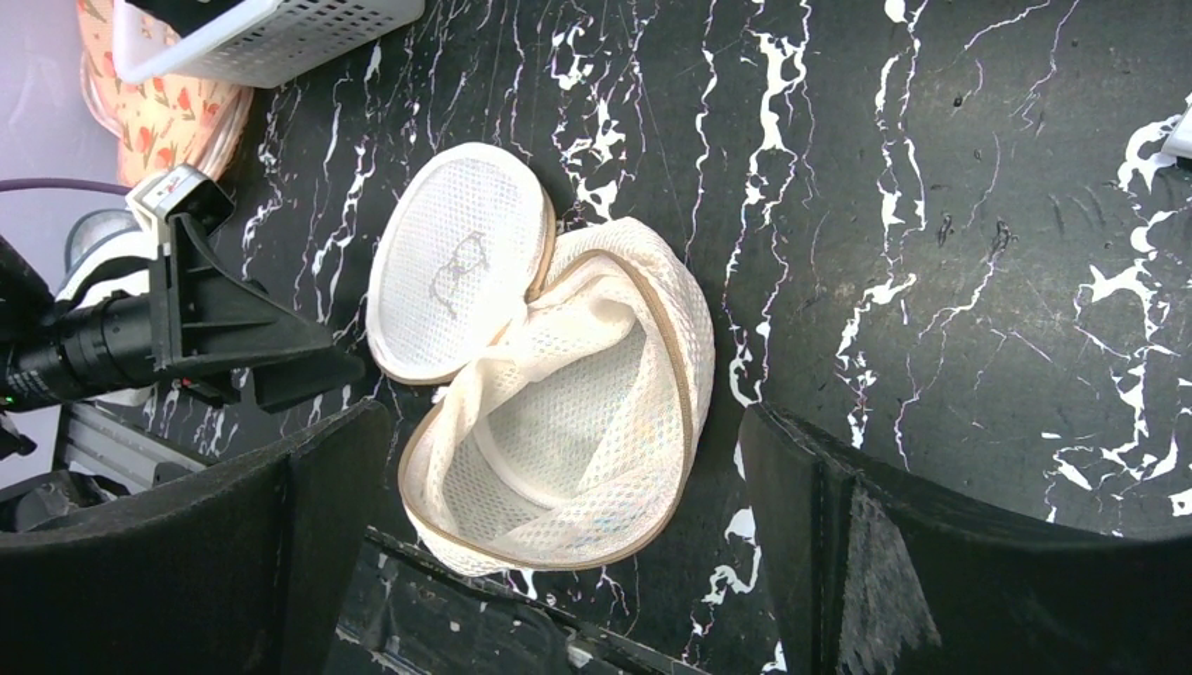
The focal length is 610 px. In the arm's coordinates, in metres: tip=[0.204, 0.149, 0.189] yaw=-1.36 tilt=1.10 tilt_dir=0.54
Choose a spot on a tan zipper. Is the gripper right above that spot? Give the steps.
Tan zipper: pixel (634, 274)
Where the gripper would land: (765, 416)
Offset right in the picture ~ -0.024 m
Offset up in the picture ~ 0.055 m
Picture right, in the arm's axes = (cos(yaw), sin(yaw)) = (cos(-1.36), sin(-1.36)) = (0.209, -0.978)
Picture up, in the arm's axes = (-sin(yaw), cos(yaw)) = (0.978, 0.209)
Move = offset right * picture right + offset up * picture up = -0.024 * (0.209, -0.978) + 0.055 * (0.978, 0.209) = (0.049, 0.035) m
New position = tip + move = (0.204, 0.149) + (0.049, 0.035) = (0.253, 0.184) m
Distance to move = sqrt(0.049**2 + 0.035**2) = 0.060 m
Lined up (within 0.02 m)? 0.060 >= 0.02, so no
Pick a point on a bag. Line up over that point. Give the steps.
Bag: pixel (548, 457)
Where the gripper would land: (765, 416)
Offset right in the picture ~ -0.119 m
Offset up in the picture ~ -0.022 m
Picture right, in the arm's axes = (cos(yaw), sin(yaw)) = (cos(-1.36), sin(-1.36)) = (0.209, -0.978)
Picture up, in the arm's axes = (-sin(yaw), cos(yaw)) = (0.978, 0.209)
Move = offset right * picture right + offset up * picture up = -0.119 * (0.209, -0.978) + (-0.022) * (0.978, 0.209) = (-0.046, 0.112) m
New position = tip + move = (0.204, 0.149) + (-0.046, 0.112) = (0.158, 0.261) m
Distance to move = sqrt((-0.046)**2 + 0.112**2) = 0.121 m
Already lined up (within 0.02 m)? 0.121 >= 0.02, so no
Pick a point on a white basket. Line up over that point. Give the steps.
White basket: pixel (270, 38)
Where the gripper would land: (765, 416)
Offset right in the picture ~ -0.315 m
Offset up in the picture ~ 0.267 m
Picture right, in the arm's axes = (cos(yaw), sin(yaw)) = (cos(-1.36), sin(-1.36)) = (0.209, -0.978)
Picture up, in the arm's axes = (-sin(yaw), cos(yaw)) = (0.978, 0.209)
Move = offset right * picture right + offset up * picture up = -0.315 * (0.209, -0.978) + 0.267 * (0.978, 0.209) = (0.195, 0.364) m
New position = tip + move = (0.204, 0.149) + (0.195, 0.364) = (0.399, 0.513) m
Distance to move = sqrt(0.195**2 + 0.364**2) = 0.413 m
Already lined up (within 0.02 m)? 0.413 >= 0.02, so no
